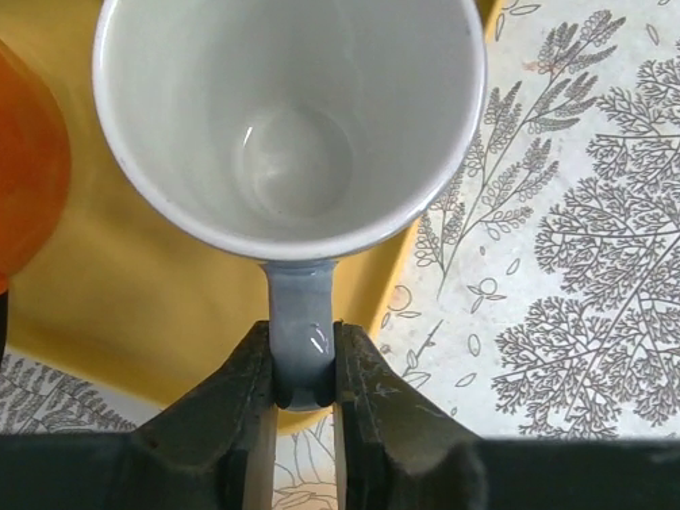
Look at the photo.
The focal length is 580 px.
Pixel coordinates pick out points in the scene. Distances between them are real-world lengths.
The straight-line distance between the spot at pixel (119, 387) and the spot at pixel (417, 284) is 100 mm.
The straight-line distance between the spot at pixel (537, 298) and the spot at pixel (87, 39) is 172 mm.
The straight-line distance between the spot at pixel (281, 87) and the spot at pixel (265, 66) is 8 mm.
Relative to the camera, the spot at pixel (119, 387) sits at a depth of 175 mm.
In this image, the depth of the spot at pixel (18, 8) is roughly 187 mm.
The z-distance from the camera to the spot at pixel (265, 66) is 140 mm.
